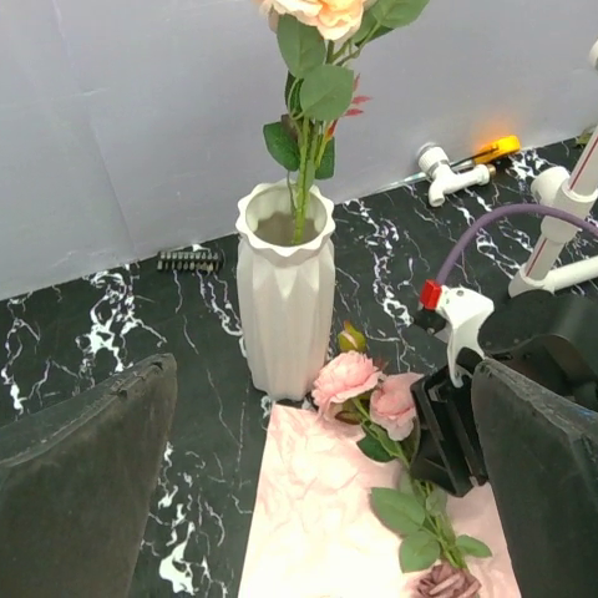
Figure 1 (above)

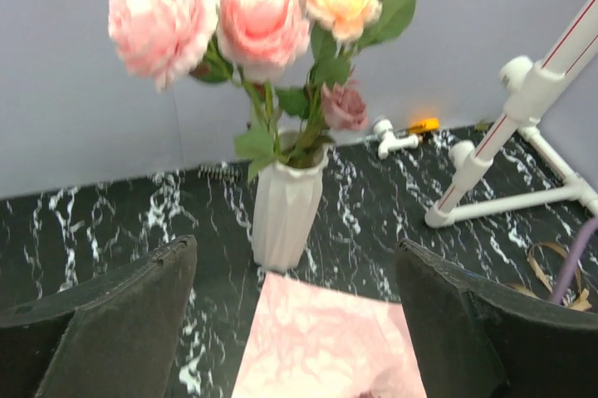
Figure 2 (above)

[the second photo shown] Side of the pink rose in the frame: left.
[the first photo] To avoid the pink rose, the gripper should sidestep left.
